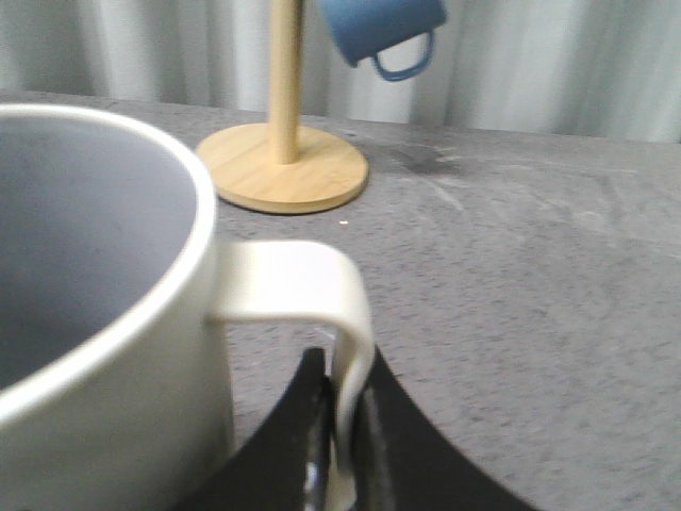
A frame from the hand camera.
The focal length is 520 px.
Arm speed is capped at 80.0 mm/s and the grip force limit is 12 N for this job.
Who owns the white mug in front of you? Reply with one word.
Unknown

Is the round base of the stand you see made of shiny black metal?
No, it's light-colored wood.

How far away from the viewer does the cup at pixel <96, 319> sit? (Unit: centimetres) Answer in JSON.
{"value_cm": 12.8}

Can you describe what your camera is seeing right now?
A white mug is very close on the left with dark gripper fingers at its handle, and behind it on a gray surface is a wooden stand with a blue mug hanging from it.

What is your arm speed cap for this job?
80.0 mm/s

